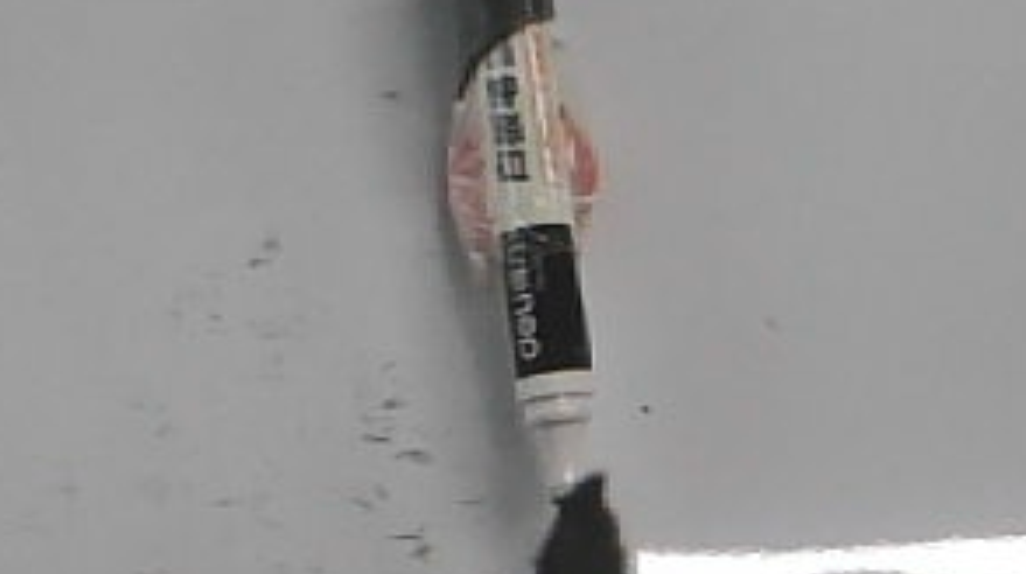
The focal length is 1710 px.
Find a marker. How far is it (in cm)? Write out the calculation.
Pixel: (516, 145)
Edge pixels: (452, 160), (585, 155)
Span in pixels = √((585 − 452)² + (160 − 155)²) = 133 px
Actual span ≈ 2.6 cm
Depth = focal length × actual span ÷ span in pixels = 1710 × 2.6 ÷ 133 = 33.4 cm
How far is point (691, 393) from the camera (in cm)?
33.9
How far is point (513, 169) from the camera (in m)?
0.321
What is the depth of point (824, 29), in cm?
35.4
